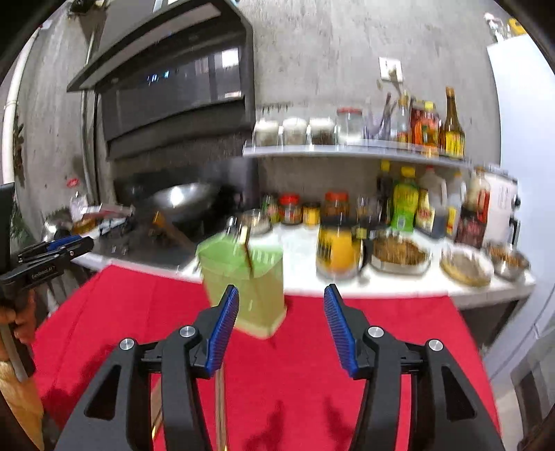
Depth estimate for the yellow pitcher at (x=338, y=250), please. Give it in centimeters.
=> About 43.0cm.
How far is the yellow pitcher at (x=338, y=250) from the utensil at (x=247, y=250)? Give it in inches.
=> About 9.6in.
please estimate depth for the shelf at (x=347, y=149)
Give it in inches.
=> About 22.8in.
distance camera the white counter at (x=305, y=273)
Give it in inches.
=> About 20.5in.
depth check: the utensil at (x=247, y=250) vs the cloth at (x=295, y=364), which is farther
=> The cloth.
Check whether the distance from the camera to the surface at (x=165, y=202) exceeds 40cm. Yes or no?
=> Yes.
